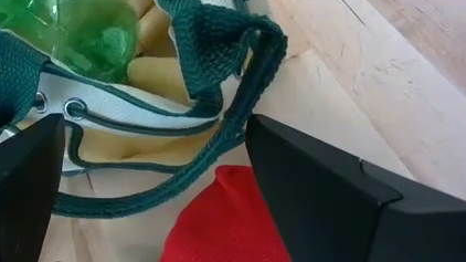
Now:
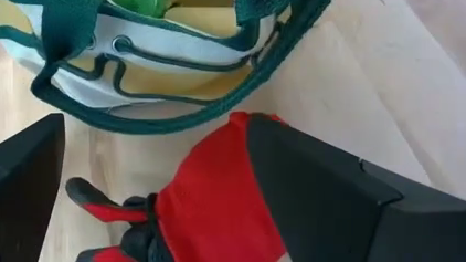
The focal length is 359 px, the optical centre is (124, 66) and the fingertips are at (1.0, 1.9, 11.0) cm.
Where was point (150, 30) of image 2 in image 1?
[101, 93]
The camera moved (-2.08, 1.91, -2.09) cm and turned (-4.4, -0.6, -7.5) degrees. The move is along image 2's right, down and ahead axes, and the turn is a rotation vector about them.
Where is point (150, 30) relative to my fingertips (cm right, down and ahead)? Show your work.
In image 1: (101, 93)
Lens distortion: small
Corrected for the turn = (101, 93) rotated by (4.4, 0.6, 7.5) degrees = (103, 62)
Shift in x = 103 - 150 = -47 px
Pixels from centre = 103 - 124 = -21 px
Depth = (focal length · move right - pixels from centre · move ahead) / shift = (359 · (-2.08) - (-21) · (-2.09)) / (-47) = (-746.72 - 43.89) / (-47) = -790.61 / (-47) = 16.8 cm
Right of the camera = (x - centre x) · depth / focal length = (150 - 124) · 16.8 / 359 = 1.2 cm
Down from the camera = (y - centre y) · depth / focal length = (30 - 66) · 16.8 / 359 = -1.7 cm
Offset = (right, down, depth) - fingertips = (1.2, -1.7, 16.8) - (1.0, 1.9, 11.0) = (0.2, -3.6, 5.8) cm
Between the fingers? no
